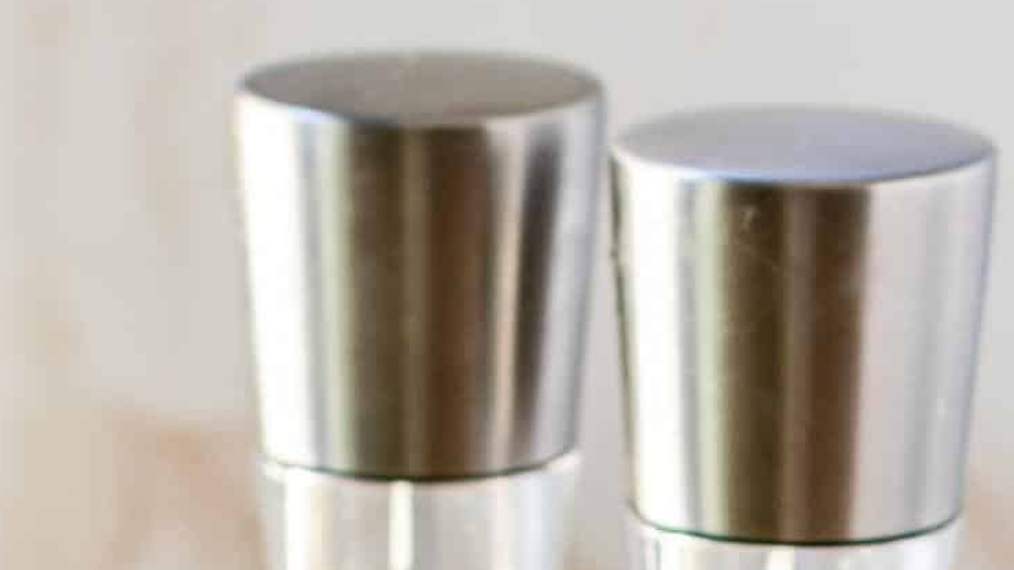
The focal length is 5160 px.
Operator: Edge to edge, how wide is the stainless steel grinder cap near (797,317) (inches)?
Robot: around 1.8 in
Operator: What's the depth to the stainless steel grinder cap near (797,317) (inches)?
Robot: around 26.4 in
